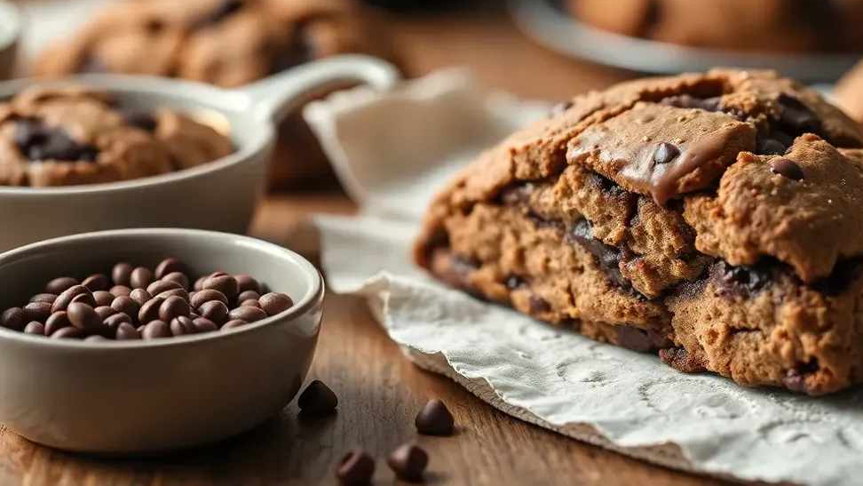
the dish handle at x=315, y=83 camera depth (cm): 58.7
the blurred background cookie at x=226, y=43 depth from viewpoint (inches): 24.3
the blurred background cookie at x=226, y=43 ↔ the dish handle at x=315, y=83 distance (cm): 4.5
